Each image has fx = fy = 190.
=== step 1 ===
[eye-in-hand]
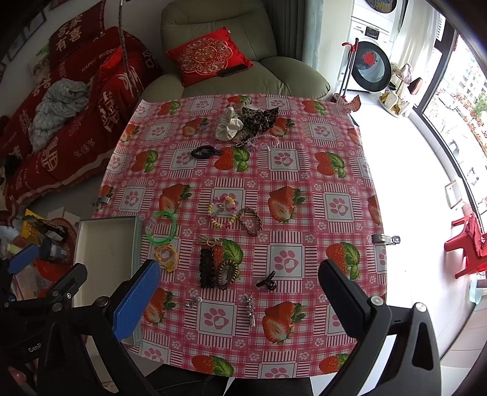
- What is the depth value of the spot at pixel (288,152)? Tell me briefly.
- Estimated at 17.8 inches.
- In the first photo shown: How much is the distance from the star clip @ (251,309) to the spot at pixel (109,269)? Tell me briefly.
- Best guess: 13.3 inches.
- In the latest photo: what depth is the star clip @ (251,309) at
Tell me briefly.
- 12.3 inches from the camera.
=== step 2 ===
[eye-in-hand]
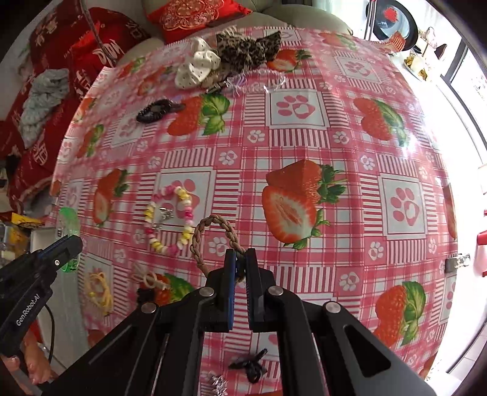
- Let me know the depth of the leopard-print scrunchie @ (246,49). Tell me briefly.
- About 8.1 inches from the camera.
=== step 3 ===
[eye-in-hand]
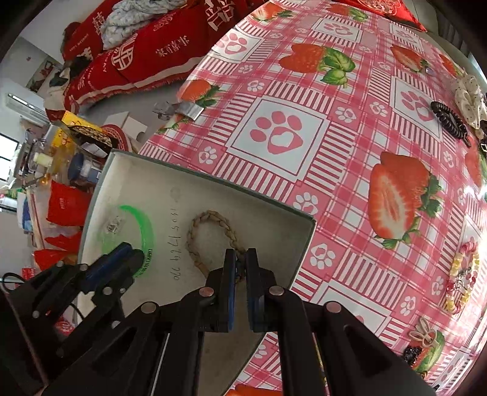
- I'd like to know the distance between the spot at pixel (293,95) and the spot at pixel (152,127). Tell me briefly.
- About 41.1 inches, straight-line.
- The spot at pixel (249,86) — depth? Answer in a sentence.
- I'd say 6.7 inches.
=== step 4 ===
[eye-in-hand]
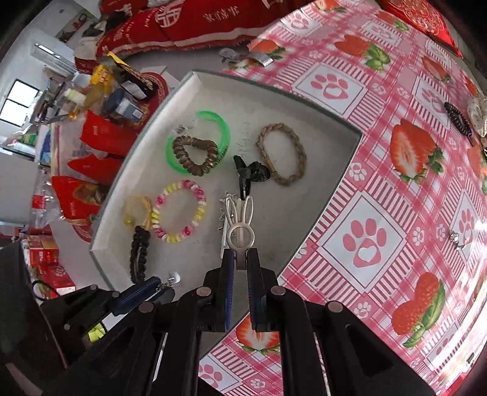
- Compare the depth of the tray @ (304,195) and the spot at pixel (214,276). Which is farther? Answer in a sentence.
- The farther one is the tray @ (304,195).
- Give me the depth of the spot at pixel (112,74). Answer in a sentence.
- It's about 15.2 inches away.
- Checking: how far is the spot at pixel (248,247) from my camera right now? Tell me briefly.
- Around 5.1 inches.
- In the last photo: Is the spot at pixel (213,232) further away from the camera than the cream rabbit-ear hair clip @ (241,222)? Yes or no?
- Yes
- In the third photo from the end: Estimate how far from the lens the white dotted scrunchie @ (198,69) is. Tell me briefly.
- 8.6 inches.
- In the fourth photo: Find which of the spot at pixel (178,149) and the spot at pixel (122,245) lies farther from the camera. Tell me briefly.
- The spot at pixel (122,245), by depth.
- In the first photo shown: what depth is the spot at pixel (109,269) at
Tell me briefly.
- 13.9 inches.
